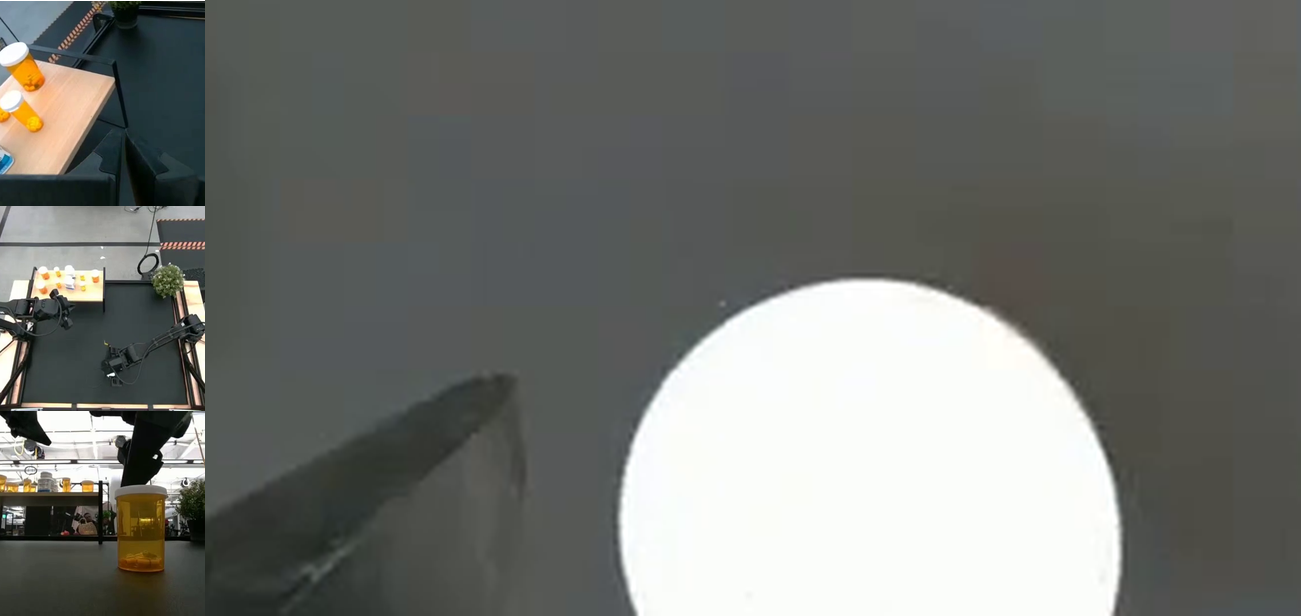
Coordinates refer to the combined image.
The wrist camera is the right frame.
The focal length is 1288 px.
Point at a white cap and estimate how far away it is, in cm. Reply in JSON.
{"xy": [869, 533], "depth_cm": 11.8}
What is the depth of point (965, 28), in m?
0.182
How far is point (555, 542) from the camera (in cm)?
19.1
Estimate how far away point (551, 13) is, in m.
0.195
